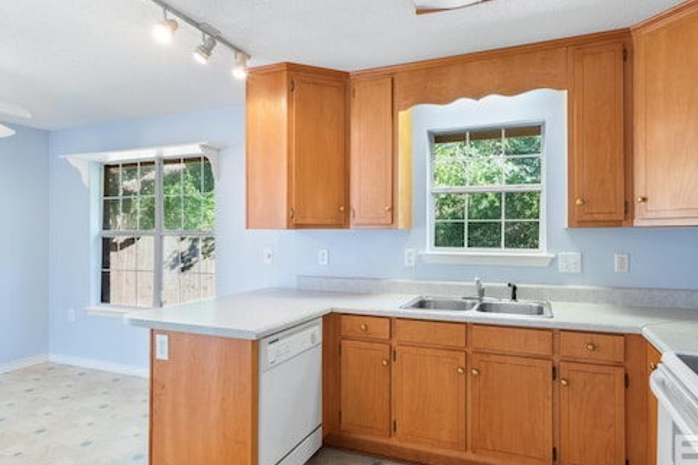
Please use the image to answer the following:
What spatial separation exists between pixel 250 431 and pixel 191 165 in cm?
270

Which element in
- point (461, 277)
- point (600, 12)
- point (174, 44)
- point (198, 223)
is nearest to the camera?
point (600, 12)

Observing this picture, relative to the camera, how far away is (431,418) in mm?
2321

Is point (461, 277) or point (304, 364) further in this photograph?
point (461, 277)

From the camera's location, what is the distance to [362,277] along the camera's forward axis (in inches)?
121

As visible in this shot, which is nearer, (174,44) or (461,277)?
(174,44)

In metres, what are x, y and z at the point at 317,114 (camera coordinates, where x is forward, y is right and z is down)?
(2.74, -0.21, -0.78)

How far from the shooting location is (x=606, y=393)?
198 cm

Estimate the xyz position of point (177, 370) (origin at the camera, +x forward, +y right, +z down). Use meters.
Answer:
(2.04, -0.83, 0.66)

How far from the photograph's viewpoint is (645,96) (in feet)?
6.76

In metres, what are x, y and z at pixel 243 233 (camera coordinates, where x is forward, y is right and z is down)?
(3.54, -0.89, 0.00)

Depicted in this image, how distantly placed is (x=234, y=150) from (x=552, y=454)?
3.08 meters

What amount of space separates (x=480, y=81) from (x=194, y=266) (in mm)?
2896

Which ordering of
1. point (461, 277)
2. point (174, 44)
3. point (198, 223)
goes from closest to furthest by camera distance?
point (174, 44) → point (461, 277) → point (198, 223)

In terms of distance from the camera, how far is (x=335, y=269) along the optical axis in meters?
3.18

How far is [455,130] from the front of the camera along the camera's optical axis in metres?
2.90

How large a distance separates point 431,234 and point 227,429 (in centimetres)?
178

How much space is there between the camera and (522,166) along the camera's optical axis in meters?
2.80

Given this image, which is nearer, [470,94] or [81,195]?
[470,94]

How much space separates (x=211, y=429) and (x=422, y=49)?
90.3 inches

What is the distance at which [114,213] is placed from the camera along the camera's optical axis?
428cm

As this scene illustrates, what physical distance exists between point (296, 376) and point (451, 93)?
1876 mm

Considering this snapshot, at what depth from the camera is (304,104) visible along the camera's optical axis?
2715 millimetres
